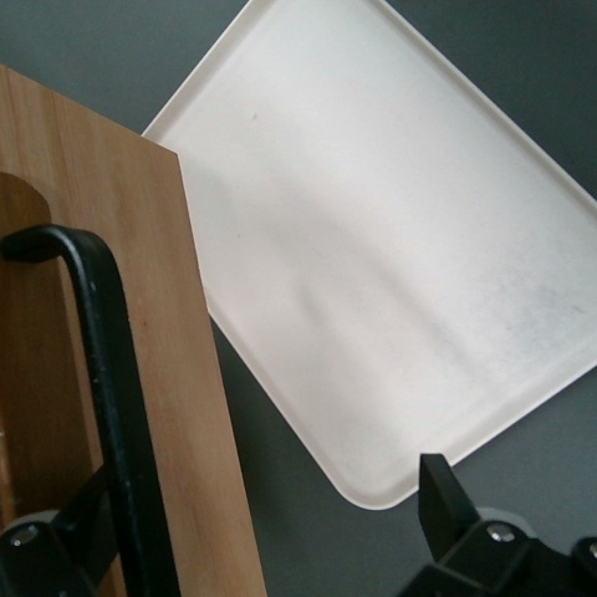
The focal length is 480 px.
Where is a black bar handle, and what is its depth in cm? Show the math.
Position in the image: (118, 403)
Edge pixels: (46, 225), (176, 573)
Size in the image = √((176 − 46)² + (573 − 225)²) = 371 px
Actual size ≈ 9.8 cm
Depth = focal length × actual size / size in the image = 480 × 9.8 / 371 = 12.7 cm
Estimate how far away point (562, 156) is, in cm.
31.8
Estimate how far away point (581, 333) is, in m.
0.315
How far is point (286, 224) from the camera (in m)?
0.396
